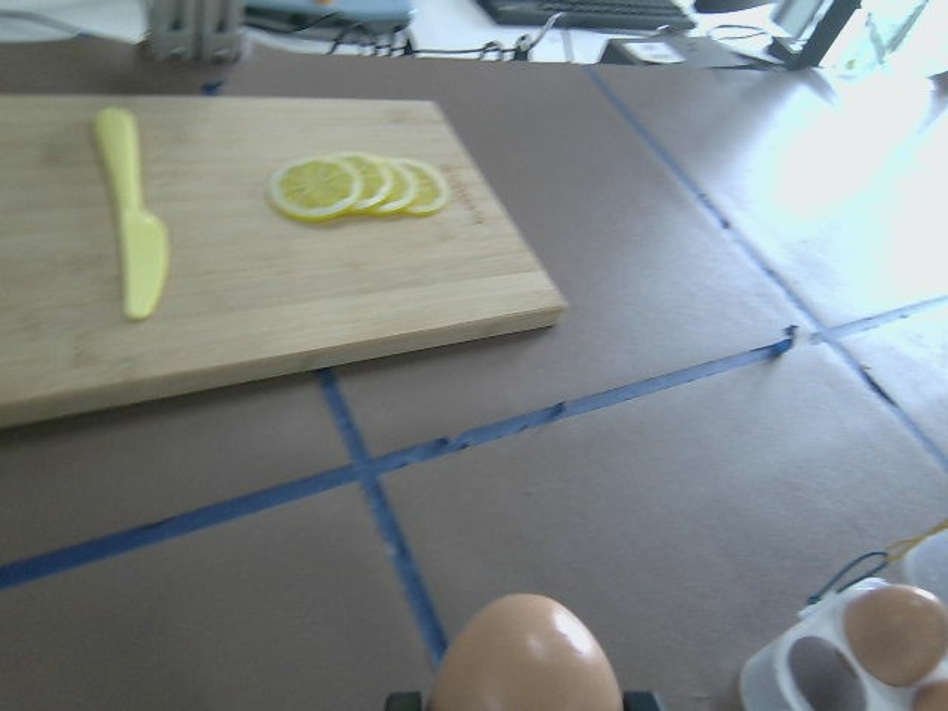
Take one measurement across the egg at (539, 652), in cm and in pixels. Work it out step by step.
Real span: about 3.7 cm
Endpoints: (448, 652), (603, 652)
Apparent span = 603 - 448 = 155 px
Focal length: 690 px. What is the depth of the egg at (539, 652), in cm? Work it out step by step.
Distance from the camera = focal length * real span / apparent span = 690 * 3.7 / 155 = 16.5 cm
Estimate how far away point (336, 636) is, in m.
0.29
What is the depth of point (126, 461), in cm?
31.5
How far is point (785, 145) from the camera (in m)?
0.78
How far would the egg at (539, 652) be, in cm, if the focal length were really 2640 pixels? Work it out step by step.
Distance from the camera = focal length * real span / apparent span = 2640 * 3.7 / 155 = 63.0 cm
